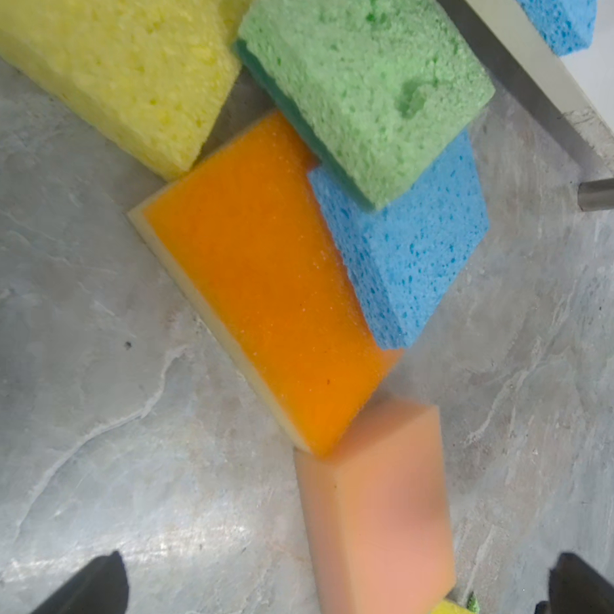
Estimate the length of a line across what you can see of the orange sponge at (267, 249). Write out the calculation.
True size ≈ 11.3 cm
Edge pixels: (203, 162), (372, 393)
Size in pixels = √((372 - 203)² + (393 - 162)²) = 286 px
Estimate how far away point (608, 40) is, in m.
0.23
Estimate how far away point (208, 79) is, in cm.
14.3
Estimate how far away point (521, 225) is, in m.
0.32
